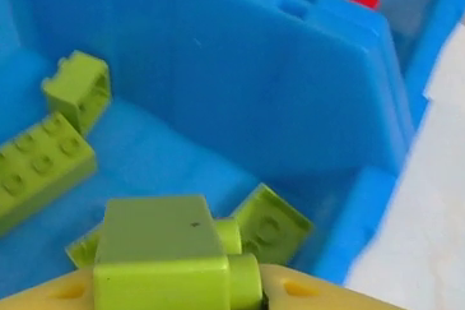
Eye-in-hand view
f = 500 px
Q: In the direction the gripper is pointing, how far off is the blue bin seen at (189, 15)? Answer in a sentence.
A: Along the gripper's pointing direction, the blue bin seen at (189, 15) lies ahead of the fingertips by 13.9 centimeters.
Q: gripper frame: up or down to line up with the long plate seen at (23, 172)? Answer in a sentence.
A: For pointing at the long plate seen at (23, 172), the required vertical shift in the tool frame is down.
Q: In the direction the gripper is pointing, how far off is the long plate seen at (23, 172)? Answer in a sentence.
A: Along the gripper's pointing direction, the long plate seen at (23, 172) lies ahead of the fingertips by 13.4 centimeters.
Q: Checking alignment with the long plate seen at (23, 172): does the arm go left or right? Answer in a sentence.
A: Compared with the jaws, the long plate seen at (23, 172) is off to the left.
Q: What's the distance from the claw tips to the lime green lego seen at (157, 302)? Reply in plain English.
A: Distance from the fingertips to the lime green lego seen at (157, 302): 2.5 centimeters.
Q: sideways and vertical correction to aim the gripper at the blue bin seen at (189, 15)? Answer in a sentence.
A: Pointing the fingers straight at the blue bin seen at (189, 15) calls for a shift of 0.3 centimeters to the right and 1.3 centimeters up.
